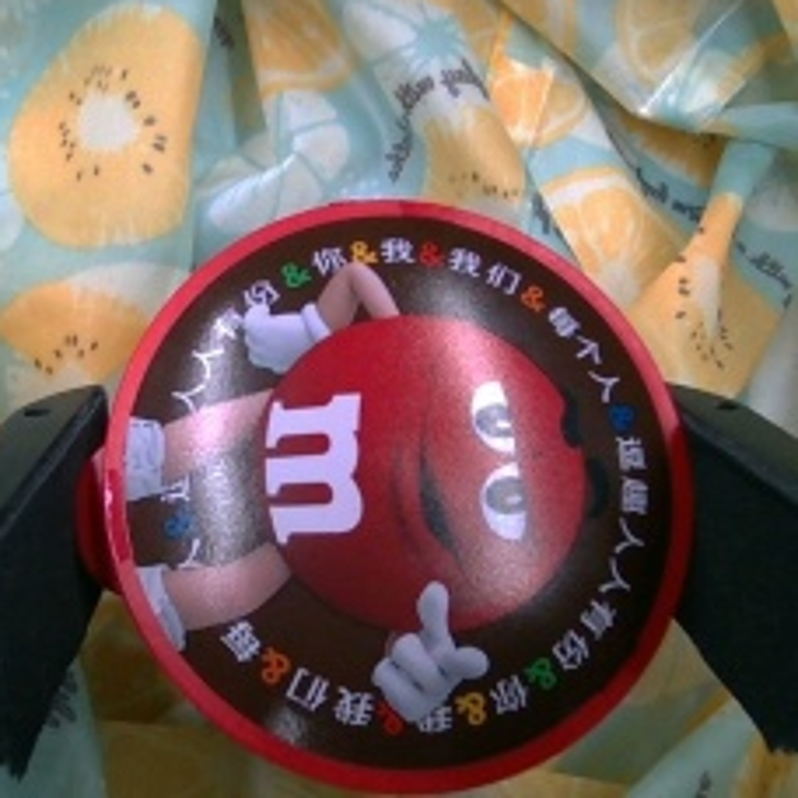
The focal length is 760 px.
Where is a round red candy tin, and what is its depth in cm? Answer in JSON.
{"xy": [397, 467], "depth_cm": 8.2}
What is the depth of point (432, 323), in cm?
8.5
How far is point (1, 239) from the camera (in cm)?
14.6
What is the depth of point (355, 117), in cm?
15.8
